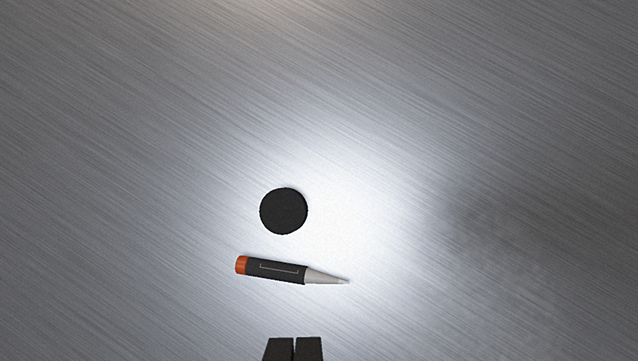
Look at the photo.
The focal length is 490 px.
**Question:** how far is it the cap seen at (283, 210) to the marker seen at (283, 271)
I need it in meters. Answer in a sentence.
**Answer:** Measured in 3D, the distance from the cap seen at (283, 210) to the marker seen at (283, 271) is 0.047 m.

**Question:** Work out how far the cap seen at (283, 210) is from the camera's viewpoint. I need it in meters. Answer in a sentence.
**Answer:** The cap seen at (283, 210) appears at a camera distance of 0.378 m.

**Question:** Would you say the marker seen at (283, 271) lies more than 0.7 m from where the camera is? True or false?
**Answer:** false

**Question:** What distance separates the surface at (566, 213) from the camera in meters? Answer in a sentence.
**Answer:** The estimated depth of the surface at (566, 213) from the camera is 0.354 m.

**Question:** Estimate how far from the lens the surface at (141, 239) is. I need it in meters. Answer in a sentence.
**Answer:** Along the camera's viewing axis, the surface at (141, 239) is 0.414 m out.

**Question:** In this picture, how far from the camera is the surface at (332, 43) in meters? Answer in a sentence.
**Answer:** The photo places the surface at (332, 43) at a depth of 0.382 m.

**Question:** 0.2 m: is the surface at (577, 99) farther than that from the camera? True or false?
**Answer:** true

